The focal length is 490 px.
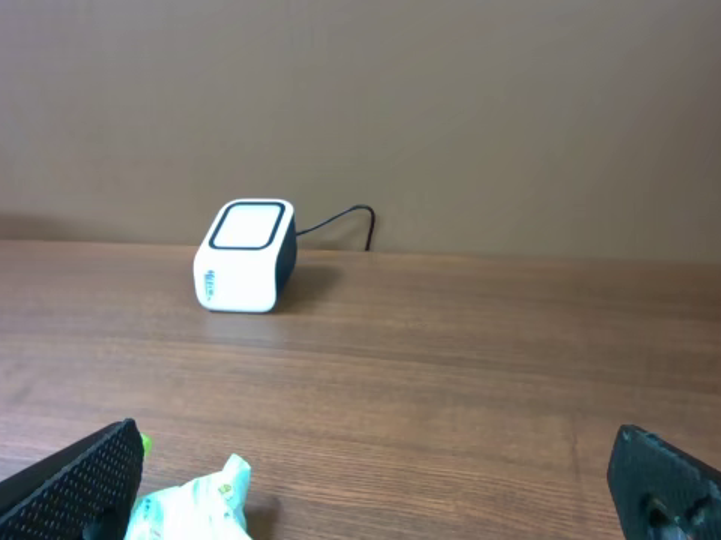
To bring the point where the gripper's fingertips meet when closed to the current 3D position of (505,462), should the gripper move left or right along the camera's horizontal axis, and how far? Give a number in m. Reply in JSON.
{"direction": "right", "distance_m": 0.093}

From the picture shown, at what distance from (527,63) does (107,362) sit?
20.22 inches

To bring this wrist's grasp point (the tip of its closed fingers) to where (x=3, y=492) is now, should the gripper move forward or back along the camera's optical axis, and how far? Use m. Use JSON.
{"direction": "back", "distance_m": 0.029}

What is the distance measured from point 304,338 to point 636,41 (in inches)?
17.61

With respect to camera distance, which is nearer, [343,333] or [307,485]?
[307,485]

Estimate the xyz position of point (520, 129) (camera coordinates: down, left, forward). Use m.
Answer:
(-0.158, -0.181, 0.543)

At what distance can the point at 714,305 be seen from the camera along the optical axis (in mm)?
477

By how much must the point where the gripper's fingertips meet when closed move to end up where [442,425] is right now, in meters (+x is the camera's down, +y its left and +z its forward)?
(0.079, -0.057, 0.258)

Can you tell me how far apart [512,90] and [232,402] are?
42.7 cm

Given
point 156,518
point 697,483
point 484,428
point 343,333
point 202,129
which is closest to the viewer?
point 697,483

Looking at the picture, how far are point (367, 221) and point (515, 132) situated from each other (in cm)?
20.9

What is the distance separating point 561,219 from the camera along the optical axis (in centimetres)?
57.8

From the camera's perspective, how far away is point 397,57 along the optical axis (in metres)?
0.537

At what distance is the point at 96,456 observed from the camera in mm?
81

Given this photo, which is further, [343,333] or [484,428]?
[343,333]

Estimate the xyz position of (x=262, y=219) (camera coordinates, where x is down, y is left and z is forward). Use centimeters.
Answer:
(-5.5, 10.7, 53.9)

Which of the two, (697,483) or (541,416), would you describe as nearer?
(697,483)

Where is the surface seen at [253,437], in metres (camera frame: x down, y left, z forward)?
(0.121, 0.077, 0.354)

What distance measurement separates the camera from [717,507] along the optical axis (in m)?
0.064

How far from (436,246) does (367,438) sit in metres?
0.330

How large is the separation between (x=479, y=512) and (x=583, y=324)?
0.791 feet

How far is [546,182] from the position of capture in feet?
1.843

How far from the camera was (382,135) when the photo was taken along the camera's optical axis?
22.77 inches

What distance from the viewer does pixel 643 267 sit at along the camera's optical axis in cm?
55.9

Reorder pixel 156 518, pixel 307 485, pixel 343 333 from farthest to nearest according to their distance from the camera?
pixel 343 333 → pixel 307 485 → pixel 156 518

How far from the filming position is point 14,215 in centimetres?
74.9

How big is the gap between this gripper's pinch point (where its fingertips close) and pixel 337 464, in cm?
25.3
